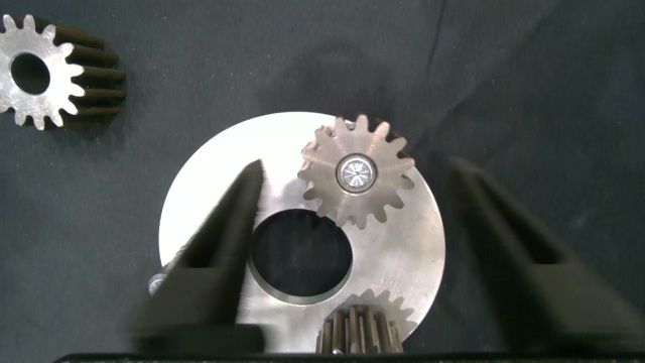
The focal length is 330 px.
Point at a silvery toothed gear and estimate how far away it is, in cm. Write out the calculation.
Location: (58, 77)
Endpoints: (62, 25), (62, 126)
Span in the image = 126 - 25 = 101 px
Real span: about 3.8 cm
Distance from the camera = focal length * real span / span in the image = 330 * 3.8 / 101 = 12.4 cm
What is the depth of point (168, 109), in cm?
15.0
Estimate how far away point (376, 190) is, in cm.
11.0
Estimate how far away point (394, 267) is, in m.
0.155
